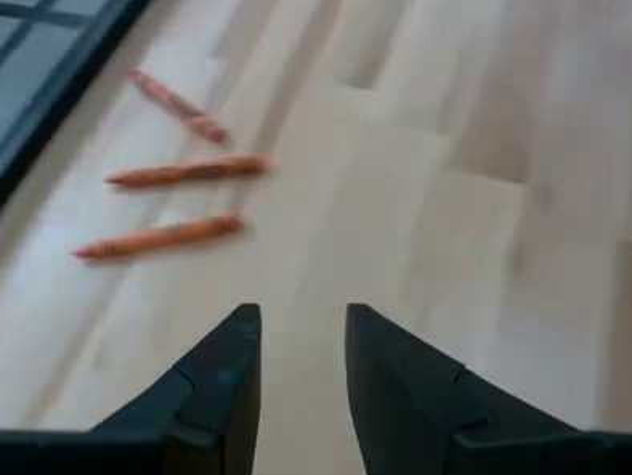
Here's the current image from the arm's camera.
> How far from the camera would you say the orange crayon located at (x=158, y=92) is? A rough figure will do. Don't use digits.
Thirteen inches
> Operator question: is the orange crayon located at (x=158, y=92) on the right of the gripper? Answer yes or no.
No
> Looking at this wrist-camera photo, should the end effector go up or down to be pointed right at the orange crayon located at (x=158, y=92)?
Up
